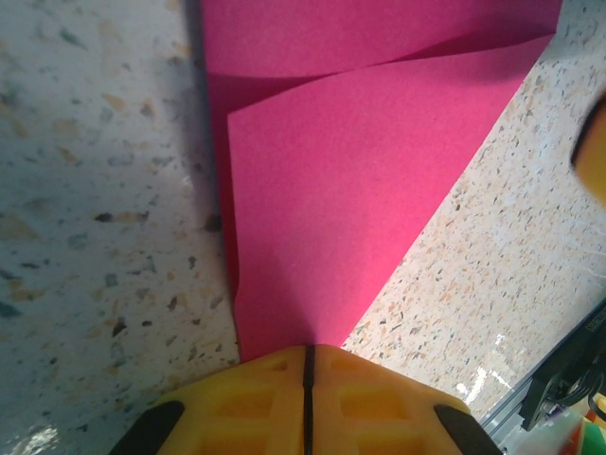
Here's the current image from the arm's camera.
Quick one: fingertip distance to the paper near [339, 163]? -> Something like 51 millimeters.
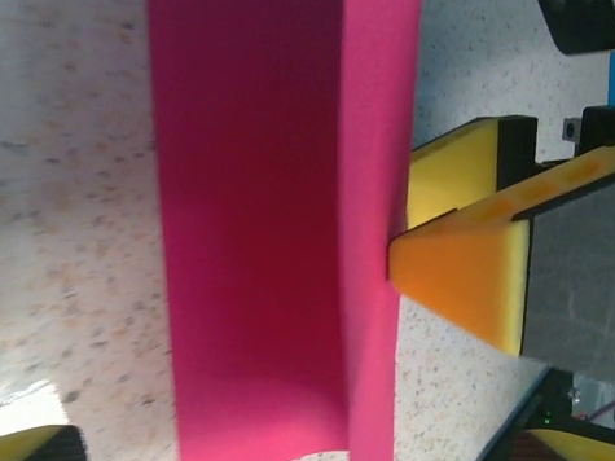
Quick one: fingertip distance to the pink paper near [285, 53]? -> Something like 114 millimeters.
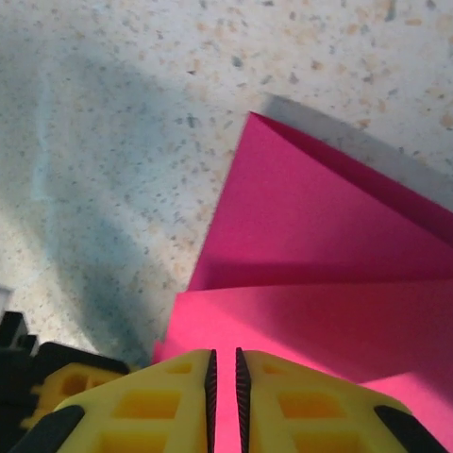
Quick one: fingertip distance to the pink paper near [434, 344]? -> Something like 49 millimeters.
